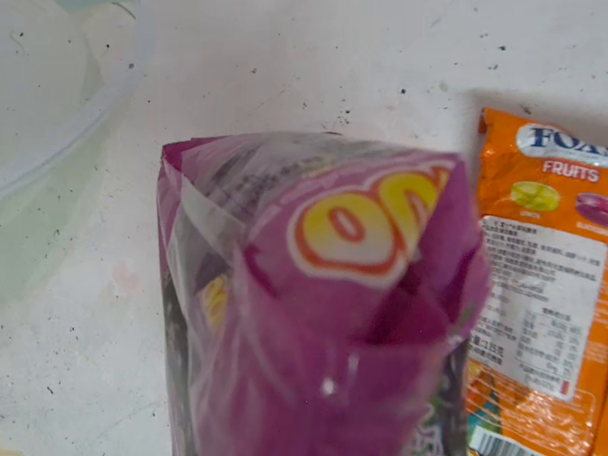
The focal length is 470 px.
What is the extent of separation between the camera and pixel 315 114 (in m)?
0.244

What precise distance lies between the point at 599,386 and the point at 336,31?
186 millimetres

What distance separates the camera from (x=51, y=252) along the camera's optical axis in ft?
0.841

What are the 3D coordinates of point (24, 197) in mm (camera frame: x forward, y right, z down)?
(258, -164, -17)

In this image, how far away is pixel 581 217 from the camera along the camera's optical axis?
201mm

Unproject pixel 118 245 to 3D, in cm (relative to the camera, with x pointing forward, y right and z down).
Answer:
(25.3, -10.4, 0.8)

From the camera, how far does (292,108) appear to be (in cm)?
24.6

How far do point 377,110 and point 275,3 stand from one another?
0.079 meters

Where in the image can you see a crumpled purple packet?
(324, 349)

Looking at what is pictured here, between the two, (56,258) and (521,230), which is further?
(56,258)

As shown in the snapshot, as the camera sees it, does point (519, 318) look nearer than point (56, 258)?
Yes

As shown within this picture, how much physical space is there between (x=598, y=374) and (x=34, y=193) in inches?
11.20

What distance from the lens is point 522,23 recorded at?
237mm

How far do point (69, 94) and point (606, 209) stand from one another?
271 millimetres

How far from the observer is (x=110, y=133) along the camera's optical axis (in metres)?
0.254

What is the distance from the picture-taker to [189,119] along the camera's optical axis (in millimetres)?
250

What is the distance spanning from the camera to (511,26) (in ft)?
0.779

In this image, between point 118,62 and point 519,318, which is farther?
point 118,62
